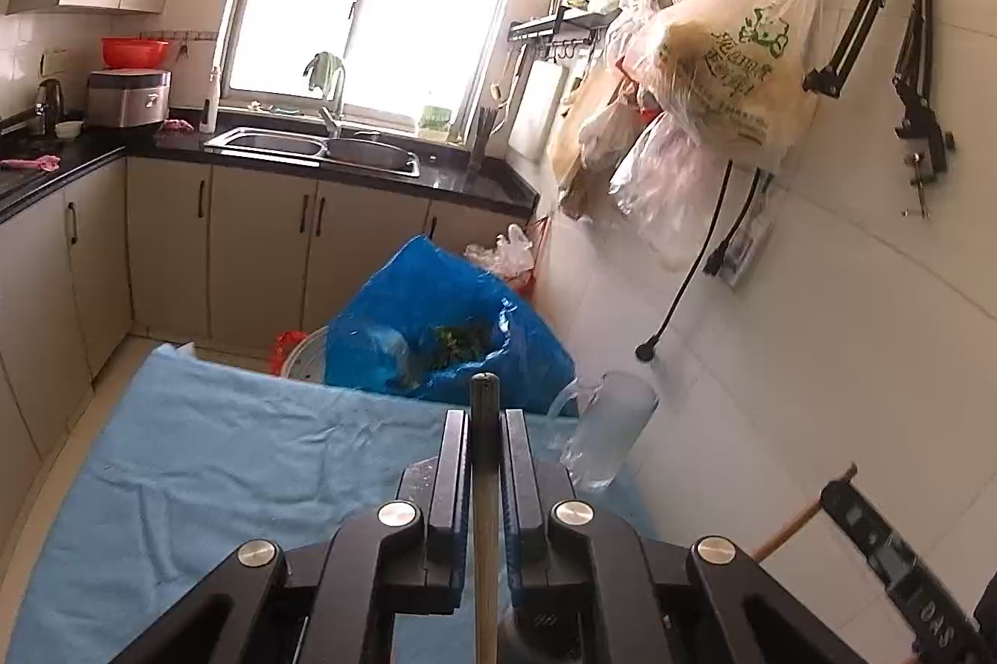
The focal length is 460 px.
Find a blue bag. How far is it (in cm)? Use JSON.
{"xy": [446, 340], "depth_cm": 92.3}
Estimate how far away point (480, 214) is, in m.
1.49
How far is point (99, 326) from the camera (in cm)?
116.1
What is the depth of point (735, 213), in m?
0.62
